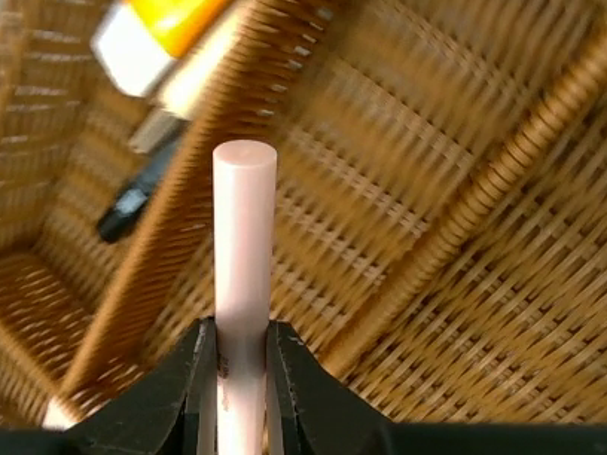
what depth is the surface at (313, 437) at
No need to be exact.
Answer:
Around 7 centimeters.
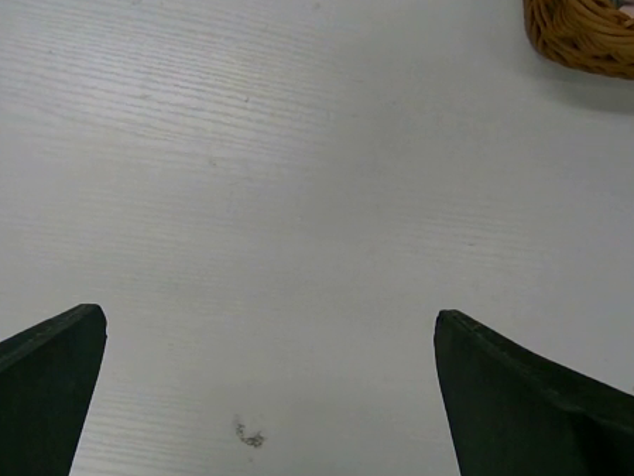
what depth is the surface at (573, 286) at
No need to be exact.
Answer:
Around 34 centimeters.
